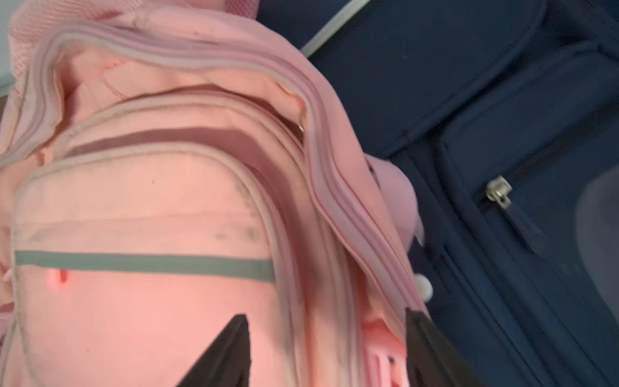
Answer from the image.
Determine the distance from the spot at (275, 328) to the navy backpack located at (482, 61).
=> Roughly 18.9 centimeters
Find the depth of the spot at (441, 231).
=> Roughly 16.1 centimeters
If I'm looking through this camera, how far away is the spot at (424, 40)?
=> Roughly 17.5 centimeters
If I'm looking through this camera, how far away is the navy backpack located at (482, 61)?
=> Roughly 16.7 centimeters
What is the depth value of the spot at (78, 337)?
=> Roughly 15.3 centimeters
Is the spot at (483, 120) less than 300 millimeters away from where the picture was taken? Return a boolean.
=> True
